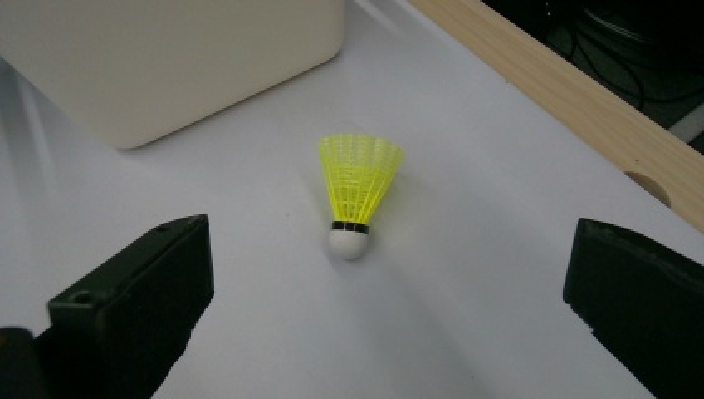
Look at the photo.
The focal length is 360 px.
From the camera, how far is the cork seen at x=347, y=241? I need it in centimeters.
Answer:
24.2 cm
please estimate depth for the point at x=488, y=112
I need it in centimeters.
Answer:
32.4 cm
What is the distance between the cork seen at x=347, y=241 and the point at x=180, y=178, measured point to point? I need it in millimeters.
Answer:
154 mm
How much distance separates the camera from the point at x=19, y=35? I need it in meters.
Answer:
0.200 m
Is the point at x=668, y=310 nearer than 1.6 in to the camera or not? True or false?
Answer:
false
